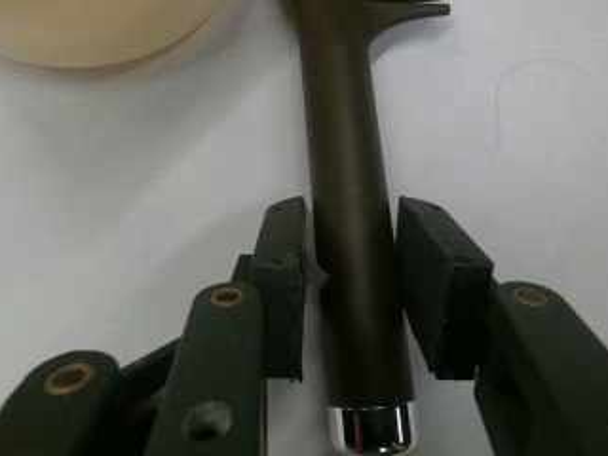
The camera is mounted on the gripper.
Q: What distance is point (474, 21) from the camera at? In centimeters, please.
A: 12.7
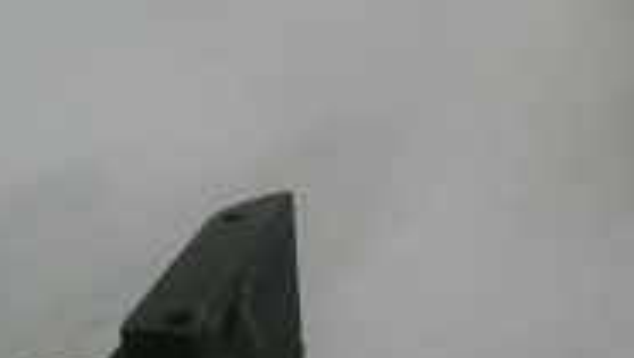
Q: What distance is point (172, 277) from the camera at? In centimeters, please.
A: 8.2
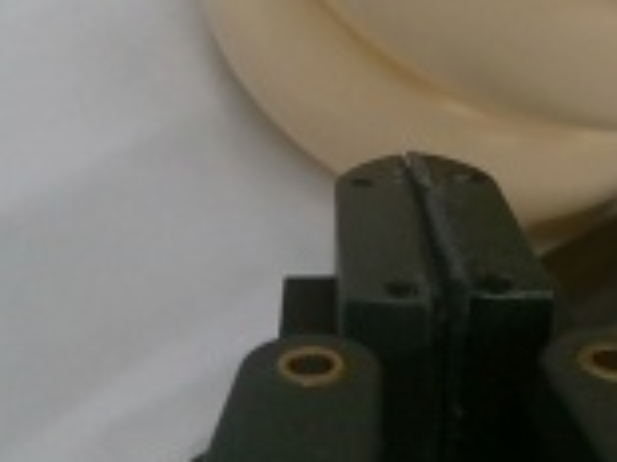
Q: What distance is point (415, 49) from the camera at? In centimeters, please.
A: 11.5
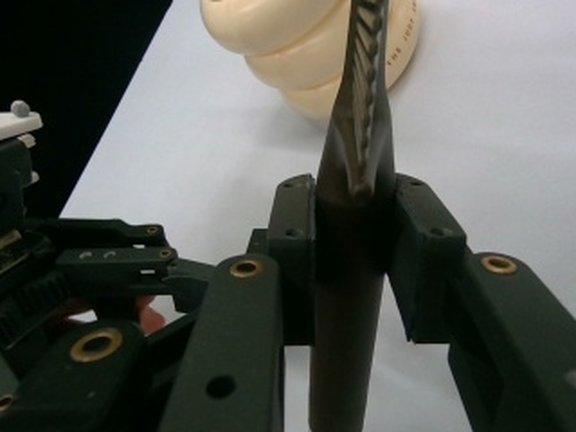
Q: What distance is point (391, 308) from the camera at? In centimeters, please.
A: 18.5
